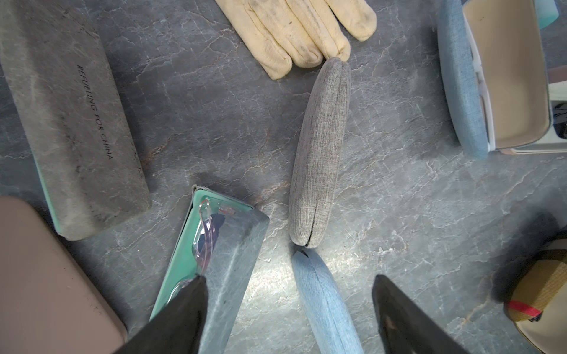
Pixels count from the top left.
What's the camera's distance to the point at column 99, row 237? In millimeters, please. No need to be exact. 197
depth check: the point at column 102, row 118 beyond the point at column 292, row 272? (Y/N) N
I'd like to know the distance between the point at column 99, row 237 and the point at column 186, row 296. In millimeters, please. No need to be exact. 182
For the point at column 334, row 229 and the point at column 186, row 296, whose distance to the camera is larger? point at column 334, row 229
